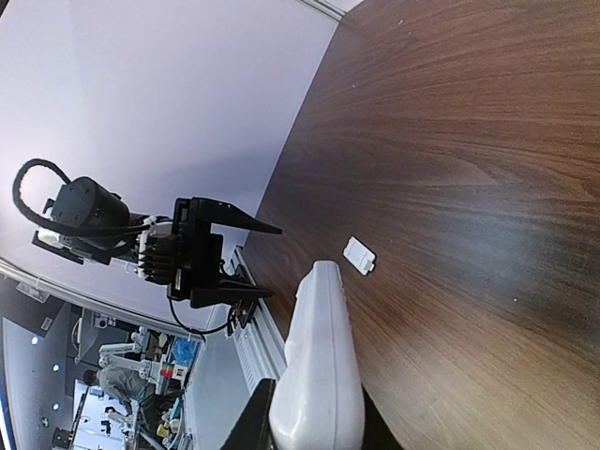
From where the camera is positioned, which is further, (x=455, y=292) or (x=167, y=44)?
(x=167, y=44)

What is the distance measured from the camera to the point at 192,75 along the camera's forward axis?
711mm

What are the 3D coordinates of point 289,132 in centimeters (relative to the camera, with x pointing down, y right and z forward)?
(-23.9, -4.0, 81.8)

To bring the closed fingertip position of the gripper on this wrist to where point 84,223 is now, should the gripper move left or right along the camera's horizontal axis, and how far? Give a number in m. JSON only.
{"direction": "left", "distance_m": 0.198}

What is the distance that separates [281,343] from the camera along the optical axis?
43.9 cm

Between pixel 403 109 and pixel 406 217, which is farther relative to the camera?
pixel 403 109

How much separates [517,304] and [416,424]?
0.117 meters

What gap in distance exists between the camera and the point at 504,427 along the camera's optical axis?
0.139m

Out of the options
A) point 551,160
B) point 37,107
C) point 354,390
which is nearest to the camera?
point 354,390

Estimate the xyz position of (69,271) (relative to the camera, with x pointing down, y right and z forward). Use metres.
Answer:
(0.133, -0.645, 0.703)

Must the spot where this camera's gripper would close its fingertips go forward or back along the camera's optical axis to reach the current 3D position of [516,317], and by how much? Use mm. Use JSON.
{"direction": "forward", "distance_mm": 73}

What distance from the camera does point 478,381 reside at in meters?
0.171

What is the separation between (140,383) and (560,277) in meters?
3.523

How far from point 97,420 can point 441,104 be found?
13.854ft

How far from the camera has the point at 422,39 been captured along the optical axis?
36.3 centimetres

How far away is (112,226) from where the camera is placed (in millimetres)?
265

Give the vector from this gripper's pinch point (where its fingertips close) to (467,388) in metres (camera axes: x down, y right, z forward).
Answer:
(0.058, 0.109, 0.084)

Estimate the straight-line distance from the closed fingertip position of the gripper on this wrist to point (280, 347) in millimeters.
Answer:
372

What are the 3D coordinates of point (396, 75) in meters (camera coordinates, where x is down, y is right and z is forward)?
(-0.205, 0.127, 0.397)

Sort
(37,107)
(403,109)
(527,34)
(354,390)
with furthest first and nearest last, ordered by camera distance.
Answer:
(37,107) → (403,109) → (527,34) → (354,390)

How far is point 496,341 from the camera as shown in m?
0.171

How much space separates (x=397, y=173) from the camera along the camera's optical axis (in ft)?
1.093

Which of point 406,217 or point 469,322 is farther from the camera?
point 406,217

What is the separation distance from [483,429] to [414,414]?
0.063 meters

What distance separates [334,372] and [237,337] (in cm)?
58.6

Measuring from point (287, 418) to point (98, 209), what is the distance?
0.874 feet

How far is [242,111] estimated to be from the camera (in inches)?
30.30
